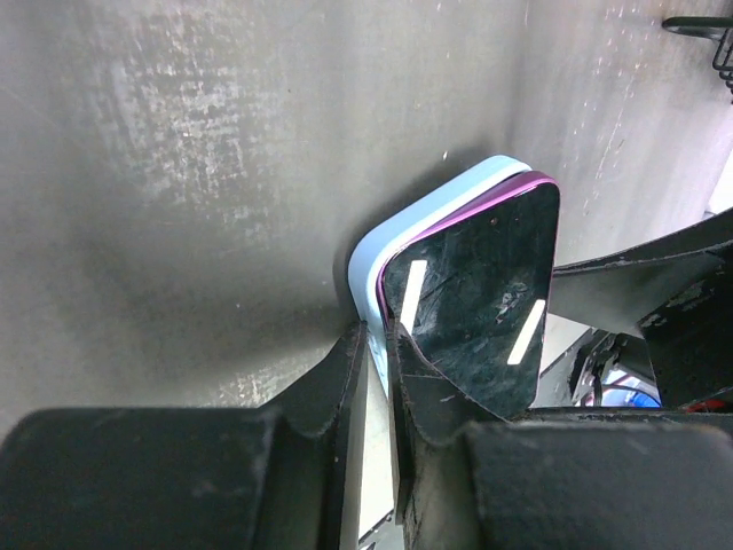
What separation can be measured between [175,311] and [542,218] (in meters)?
0.118

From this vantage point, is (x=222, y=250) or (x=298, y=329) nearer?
(x=222, y=250)

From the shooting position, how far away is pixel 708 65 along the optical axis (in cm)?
31.7

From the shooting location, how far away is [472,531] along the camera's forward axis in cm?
3.4

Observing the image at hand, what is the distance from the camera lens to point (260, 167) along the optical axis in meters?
0.102

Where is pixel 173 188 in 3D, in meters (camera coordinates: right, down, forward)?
(-0.040, -0.018, 0.091)

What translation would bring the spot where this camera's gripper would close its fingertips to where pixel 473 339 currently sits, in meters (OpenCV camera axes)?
(0.037, 0.005, 0.021)

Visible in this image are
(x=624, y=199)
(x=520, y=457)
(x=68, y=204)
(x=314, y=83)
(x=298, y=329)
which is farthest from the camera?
(x=624, y=199)

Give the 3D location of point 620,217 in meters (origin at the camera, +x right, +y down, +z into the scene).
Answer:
(0.177, -0.042, 0.318)

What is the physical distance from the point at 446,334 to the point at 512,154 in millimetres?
78

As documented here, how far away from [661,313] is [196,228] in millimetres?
202

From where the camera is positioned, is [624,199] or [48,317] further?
[624,199]

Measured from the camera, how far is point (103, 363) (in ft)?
0.313

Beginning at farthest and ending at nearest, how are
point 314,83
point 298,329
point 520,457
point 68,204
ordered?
point 298,329, point 314,83, point 68,204, point 520,457

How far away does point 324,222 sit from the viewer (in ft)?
0.404

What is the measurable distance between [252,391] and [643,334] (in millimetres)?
186

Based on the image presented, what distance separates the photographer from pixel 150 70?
7.9 centimetres

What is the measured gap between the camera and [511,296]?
16.7 cm

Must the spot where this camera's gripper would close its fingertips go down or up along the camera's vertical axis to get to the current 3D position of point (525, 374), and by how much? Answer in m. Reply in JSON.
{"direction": "down", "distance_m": 0.025}

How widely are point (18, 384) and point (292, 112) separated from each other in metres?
0.078

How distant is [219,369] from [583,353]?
1.161 feet

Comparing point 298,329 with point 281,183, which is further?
point 298,329

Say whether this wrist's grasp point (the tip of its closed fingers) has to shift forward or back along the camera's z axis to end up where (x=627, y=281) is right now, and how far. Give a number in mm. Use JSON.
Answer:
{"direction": "forward", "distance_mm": 42}

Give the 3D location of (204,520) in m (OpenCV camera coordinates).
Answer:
(-0.011, 0.016, 0.030)

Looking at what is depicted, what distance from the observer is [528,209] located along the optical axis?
14.7 cm

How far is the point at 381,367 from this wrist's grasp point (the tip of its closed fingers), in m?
0.019

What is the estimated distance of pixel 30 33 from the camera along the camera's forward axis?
0.218 ft
